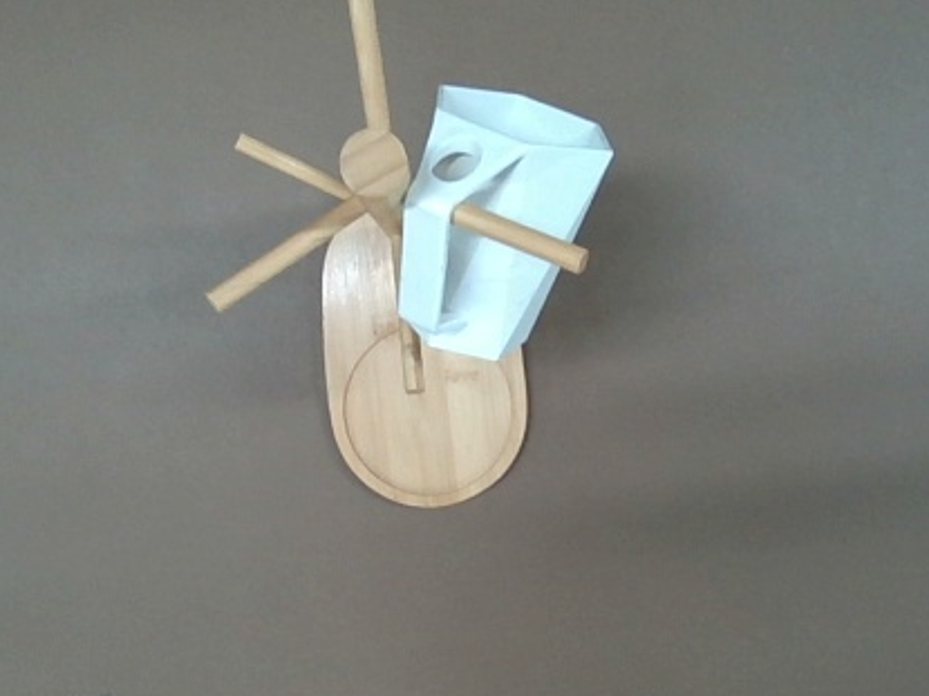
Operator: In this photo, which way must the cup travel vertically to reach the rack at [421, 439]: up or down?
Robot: down
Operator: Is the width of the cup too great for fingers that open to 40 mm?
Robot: yes
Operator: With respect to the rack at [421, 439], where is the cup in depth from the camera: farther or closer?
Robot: closer
